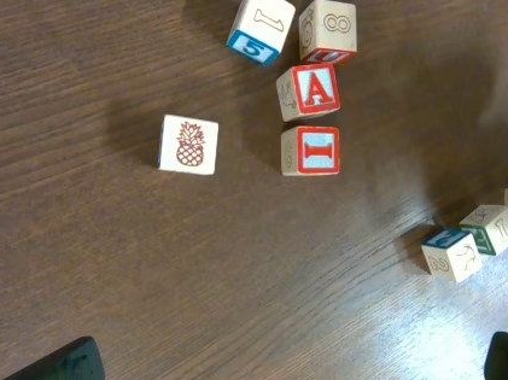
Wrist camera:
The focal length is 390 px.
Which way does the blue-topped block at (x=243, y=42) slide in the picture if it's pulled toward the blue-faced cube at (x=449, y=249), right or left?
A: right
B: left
A: right
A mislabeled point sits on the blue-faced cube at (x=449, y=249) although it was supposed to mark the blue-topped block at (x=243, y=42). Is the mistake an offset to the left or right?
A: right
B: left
A: right
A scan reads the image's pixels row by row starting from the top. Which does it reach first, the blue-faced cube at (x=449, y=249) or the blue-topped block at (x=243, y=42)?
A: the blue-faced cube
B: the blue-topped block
B: the blue-topped block
